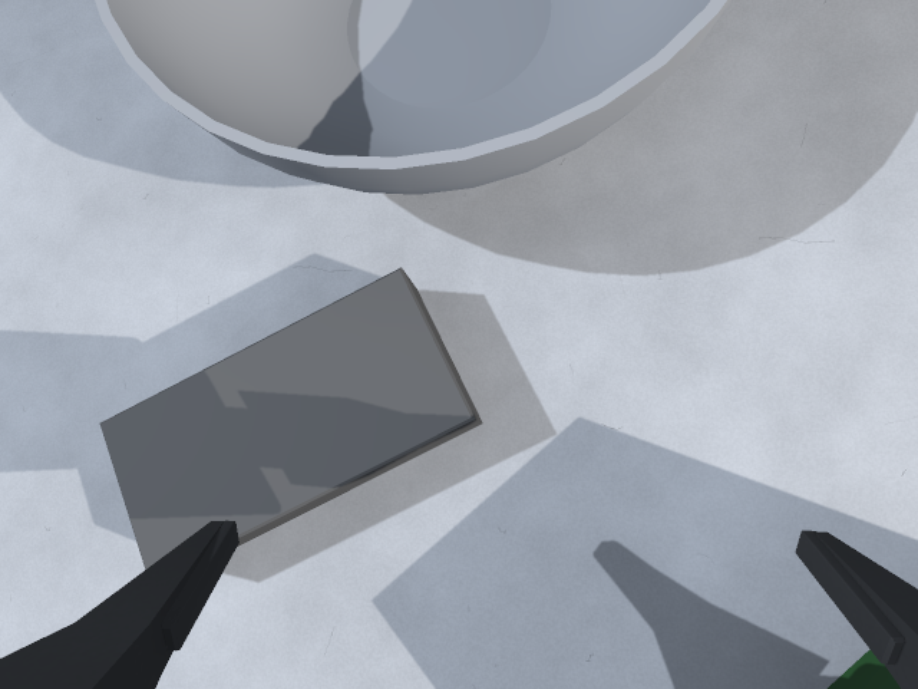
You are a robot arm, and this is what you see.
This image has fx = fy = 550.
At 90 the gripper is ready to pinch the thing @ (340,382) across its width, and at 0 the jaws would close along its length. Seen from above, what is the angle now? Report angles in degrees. 27
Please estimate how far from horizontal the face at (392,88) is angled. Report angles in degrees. 0
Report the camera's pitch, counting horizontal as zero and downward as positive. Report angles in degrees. 76
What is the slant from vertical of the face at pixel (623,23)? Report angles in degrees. 55
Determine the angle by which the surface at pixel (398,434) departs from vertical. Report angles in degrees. 90
